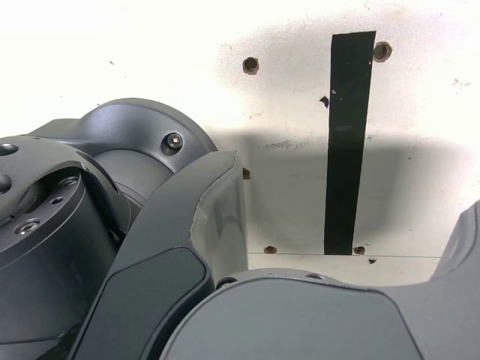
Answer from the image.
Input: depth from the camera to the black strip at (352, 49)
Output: 14.1 cm.
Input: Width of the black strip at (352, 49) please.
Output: Maybe 1.9 cm.
